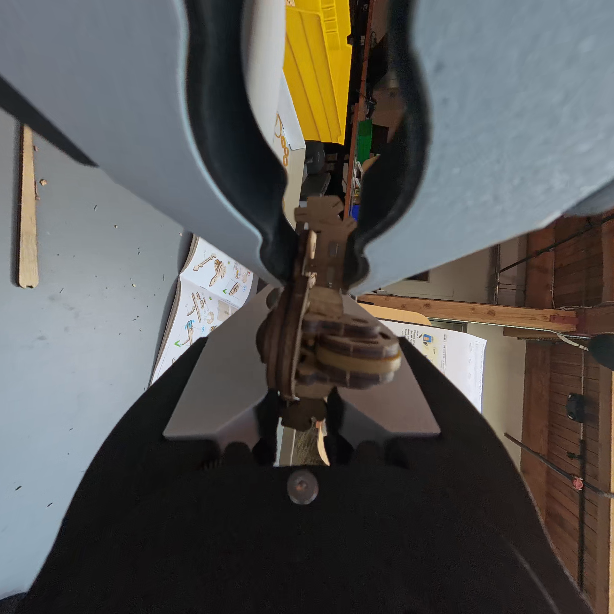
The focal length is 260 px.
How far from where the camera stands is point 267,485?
0.165ft

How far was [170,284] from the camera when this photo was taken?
0.254 meters

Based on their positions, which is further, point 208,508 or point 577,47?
point 208,508

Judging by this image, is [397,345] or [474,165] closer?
[474,165]

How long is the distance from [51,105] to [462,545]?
8.7 centimetres

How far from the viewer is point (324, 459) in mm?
477

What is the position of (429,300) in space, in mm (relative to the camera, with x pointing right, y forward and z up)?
(1300, 2739, 73)

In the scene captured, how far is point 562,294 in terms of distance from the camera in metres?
3.418

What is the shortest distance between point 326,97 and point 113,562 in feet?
1.869

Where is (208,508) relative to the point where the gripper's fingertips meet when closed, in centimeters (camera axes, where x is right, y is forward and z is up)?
(-1.6, -10.6, -5.0)

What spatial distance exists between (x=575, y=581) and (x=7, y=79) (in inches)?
189.67

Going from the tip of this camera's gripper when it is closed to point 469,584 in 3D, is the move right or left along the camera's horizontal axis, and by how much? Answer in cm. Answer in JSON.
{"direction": "right", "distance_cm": 2.6}

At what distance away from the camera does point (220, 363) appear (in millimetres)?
83

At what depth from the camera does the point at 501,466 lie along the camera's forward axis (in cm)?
5.7

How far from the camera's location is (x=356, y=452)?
5.9 cm

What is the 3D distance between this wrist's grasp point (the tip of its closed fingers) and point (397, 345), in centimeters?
9.9

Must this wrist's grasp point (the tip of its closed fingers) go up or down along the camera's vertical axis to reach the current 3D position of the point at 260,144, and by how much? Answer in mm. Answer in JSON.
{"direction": "up", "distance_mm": 17}

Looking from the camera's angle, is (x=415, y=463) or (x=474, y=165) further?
(x=415, y=463)

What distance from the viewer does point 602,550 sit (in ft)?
7.454

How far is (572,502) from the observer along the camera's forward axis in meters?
2.914

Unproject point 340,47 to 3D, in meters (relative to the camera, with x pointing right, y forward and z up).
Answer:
(0.072, 0.557, 0.561)

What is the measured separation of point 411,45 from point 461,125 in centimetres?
1.0

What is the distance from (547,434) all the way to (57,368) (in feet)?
16.106

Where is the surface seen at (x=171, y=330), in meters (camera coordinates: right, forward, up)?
(-0.133, 0.253, -0.023)
